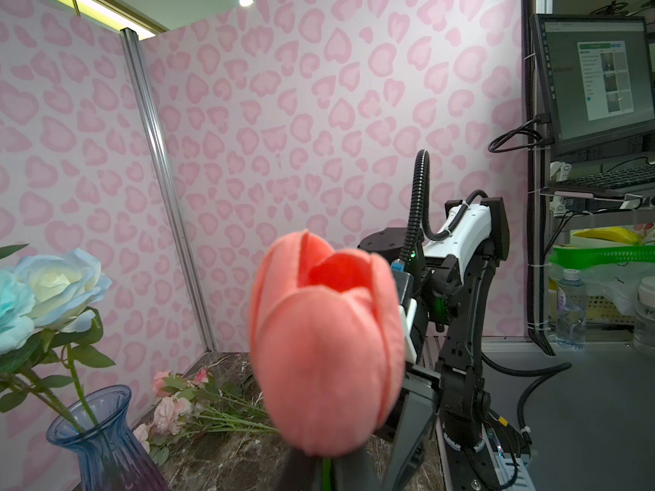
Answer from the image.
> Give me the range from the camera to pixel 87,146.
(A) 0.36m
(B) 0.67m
B
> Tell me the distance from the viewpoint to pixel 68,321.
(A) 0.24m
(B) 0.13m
A
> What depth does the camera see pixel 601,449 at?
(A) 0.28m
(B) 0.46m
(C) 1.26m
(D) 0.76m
B
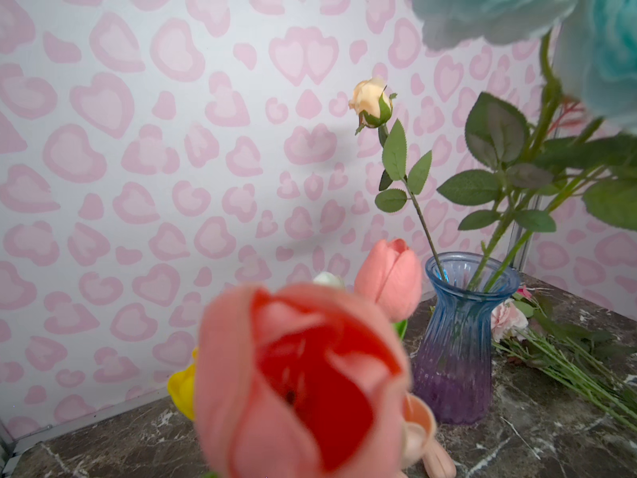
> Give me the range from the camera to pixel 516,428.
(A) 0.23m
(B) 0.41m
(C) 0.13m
B
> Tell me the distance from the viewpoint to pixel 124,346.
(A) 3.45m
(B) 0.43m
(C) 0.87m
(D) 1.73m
B
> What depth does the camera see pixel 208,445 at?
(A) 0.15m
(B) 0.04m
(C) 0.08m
C
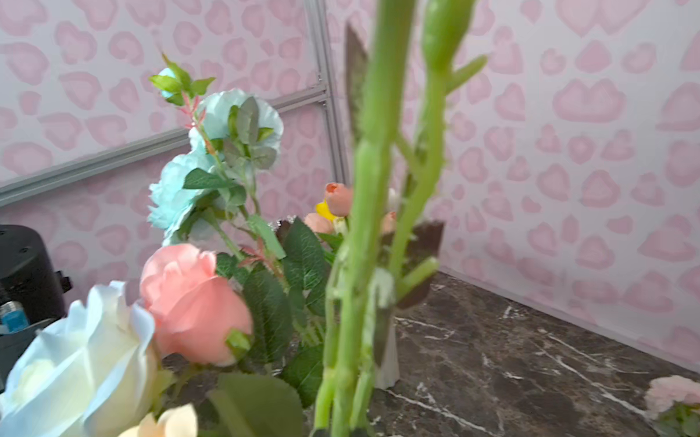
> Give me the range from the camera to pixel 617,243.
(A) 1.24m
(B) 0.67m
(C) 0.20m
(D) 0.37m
B
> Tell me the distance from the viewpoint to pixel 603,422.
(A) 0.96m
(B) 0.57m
B
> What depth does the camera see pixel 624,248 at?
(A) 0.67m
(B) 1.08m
A
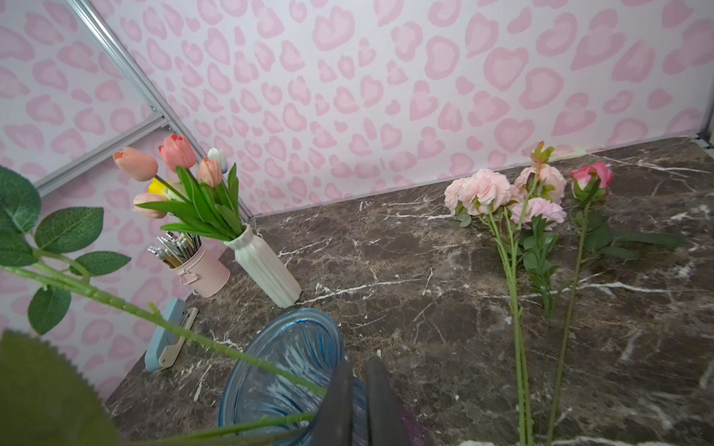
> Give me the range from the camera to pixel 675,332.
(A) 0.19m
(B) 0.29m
B
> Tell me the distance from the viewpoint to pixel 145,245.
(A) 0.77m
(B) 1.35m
A
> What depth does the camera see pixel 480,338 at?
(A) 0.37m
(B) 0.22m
A
